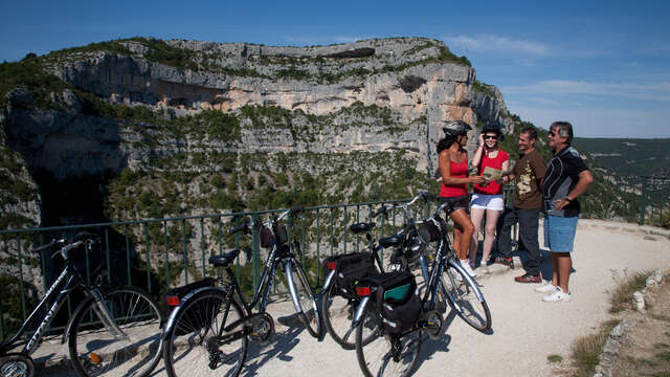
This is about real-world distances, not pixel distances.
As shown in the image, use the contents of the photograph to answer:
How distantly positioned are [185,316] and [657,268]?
25.4 ft

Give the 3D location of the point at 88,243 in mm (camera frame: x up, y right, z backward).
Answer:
(-507, -2273, -3262)

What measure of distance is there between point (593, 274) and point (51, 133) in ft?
147

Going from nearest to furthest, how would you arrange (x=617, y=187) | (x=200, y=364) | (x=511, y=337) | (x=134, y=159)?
1. (x=200, y=364)
2. (x=511, y=337)
3. (x=617, y=187)
4. (x=134, y=159)

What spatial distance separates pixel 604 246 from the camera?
8016mm

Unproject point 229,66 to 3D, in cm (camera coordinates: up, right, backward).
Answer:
(2136, -1842, -6194)

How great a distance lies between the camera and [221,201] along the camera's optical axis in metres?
44.1

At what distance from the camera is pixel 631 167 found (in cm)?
2798

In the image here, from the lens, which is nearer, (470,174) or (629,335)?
(629,335)

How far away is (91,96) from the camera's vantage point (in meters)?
42.7

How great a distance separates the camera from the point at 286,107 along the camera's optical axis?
63.1 m

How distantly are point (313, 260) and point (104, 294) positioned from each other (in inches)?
887

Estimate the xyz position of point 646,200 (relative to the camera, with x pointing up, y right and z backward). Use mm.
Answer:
(-344, 8902, -10109)

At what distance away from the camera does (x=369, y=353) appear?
10.8ft

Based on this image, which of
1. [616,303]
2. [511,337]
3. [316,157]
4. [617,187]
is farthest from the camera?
[316,157]

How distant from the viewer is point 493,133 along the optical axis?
5.25m

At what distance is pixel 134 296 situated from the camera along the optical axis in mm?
3492

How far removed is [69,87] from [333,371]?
48.6m

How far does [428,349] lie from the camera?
12.1ft

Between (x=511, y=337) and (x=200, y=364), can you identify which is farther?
(x=511, y=337)

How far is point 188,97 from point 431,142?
38.9 metres

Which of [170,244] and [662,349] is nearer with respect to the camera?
[662,349]

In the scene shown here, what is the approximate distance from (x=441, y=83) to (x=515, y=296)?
45446 mm
